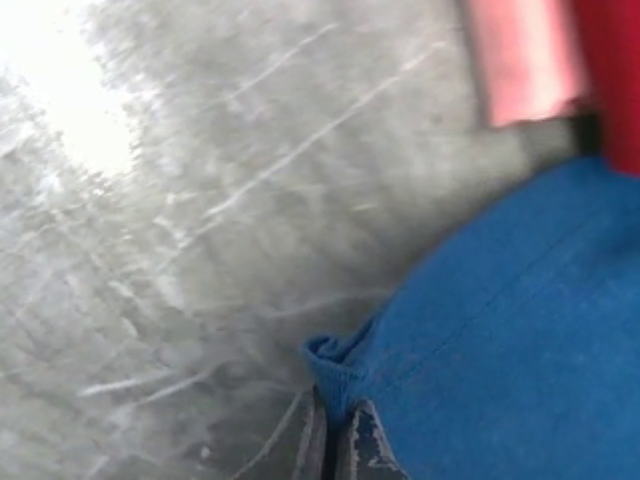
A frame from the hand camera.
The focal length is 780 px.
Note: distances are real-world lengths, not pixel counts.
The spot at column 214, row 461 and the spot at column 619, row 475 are 135 millimeters apart.
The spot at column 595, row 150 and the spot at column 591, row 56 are 55 millimeters apart.
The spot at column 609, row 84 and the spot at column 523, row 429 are 108 millimeters apart.
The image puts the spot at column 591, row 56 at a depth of 219 millimeters.
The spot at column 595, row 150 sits 266 millimeters from the camera.
